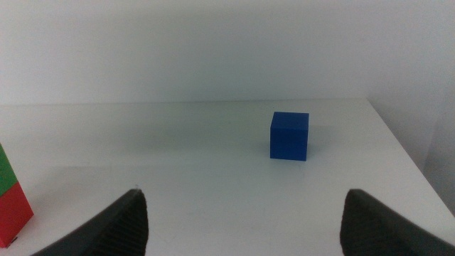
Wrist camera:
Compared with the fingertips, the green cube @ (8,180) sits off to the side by 23.3 centimetres left.
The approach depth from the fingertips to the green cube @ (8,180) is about 19.2 centimetres.
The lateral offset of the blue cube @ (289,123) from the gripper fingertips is 7.7 centimetres right.
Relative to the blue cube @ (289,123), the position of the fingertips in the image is lower.
